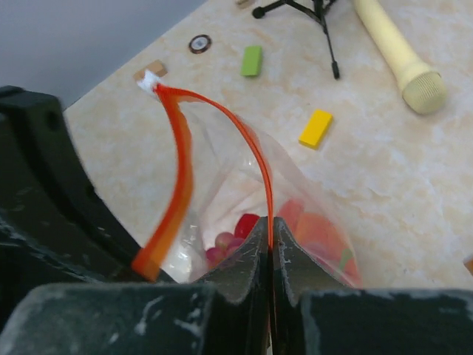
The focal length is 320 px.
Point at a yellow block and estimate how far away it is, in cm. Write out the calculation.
Position in the image: (313, 133)
Edge pixels: (306, 146), (325, 112)
Size in the image = √((325 - 306)² + (146 - 112)²) = 39 px
True size ≈ 5.2 cm
Distance from the camera = focal length · true size / size in the image = 320 · 5.2 / 39 = 42.7 cm
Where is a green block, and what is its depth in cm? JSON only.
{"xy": [253, 57], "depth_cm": 47.5}
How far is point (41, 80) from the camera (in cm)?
54.2
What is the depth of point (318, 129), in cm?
40.8
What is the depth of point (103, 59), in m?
0.58
